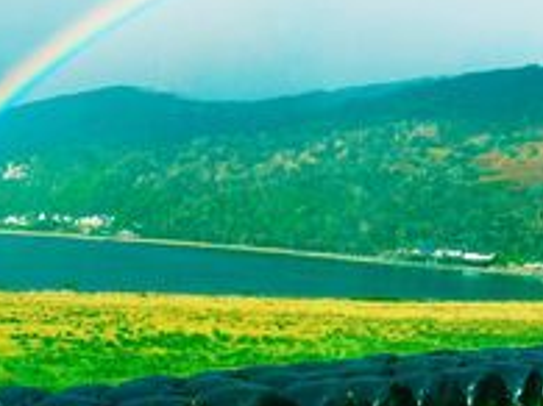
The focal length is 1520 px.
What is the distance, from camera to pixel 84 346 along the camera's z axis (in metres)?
58.8

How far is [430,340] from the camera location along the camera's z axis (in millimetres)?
66656

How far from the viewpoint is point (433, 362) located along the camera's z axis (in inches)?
1076

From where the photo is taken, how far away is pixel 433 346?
205ft

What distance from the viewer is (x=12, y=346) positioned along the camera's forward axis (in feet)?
190

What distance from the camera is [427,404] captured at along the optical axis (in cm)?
2440

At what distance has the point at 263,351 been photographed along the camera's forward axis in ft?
186

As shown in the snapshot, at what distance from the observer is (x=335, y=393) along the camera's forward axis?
22.0 meters

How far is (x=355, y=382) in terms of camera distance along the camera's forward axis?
2319cm
